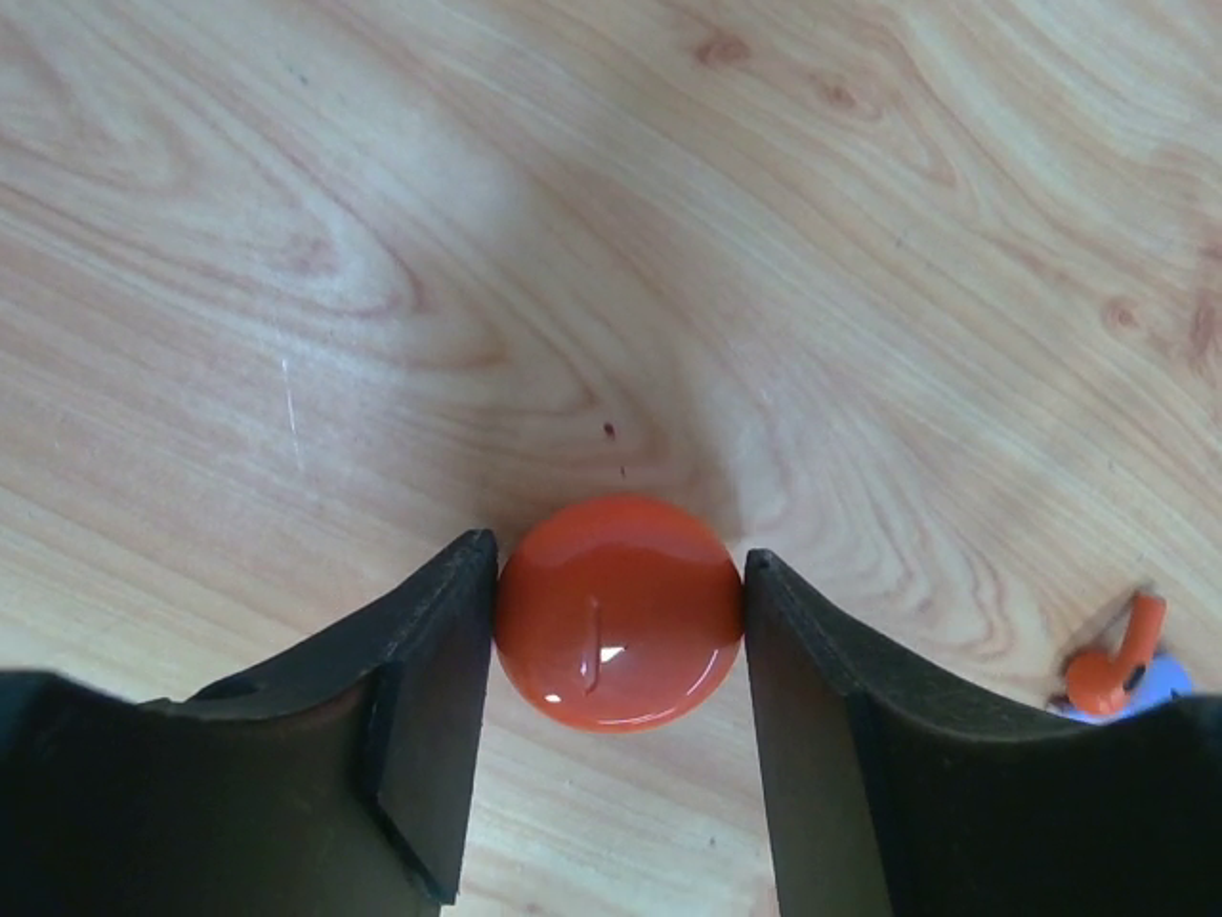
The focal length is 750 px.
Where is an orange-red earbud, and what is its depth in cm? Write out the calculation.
Position in the image: (1100, 679)
Opposite edges: (1082, 711), (1148, 594)
Size in pixels = √((1148 - 1082)² + (711 - 594)²) = 134 px
True size ≈ 3.2 cm
Distance from the camera = focal length · true size / size in pixels = 750 · 3.2 / 134 = 17.9 cm
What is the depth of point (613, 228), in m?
0.133
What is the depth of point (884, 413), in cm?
15.3
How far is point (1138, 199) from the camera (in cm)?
14.1
